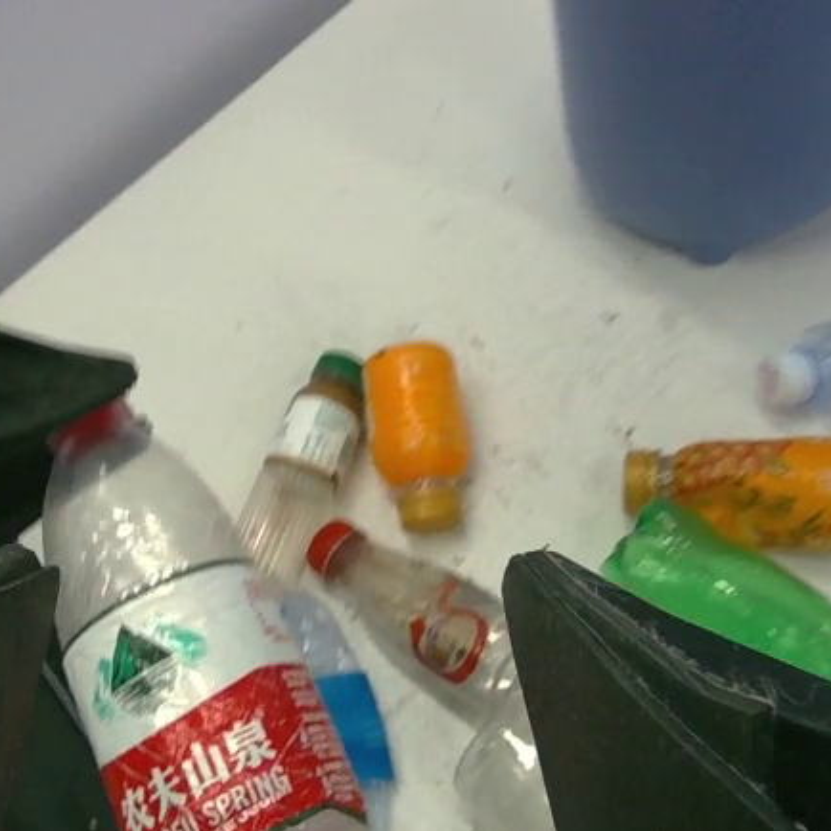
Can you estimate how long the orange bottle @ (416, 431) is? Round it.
about 0.12m
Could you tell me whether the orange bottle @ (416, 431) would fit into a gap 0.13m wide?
yes
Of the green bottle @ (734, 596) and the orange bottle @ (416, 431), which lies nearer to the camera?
the green bottle
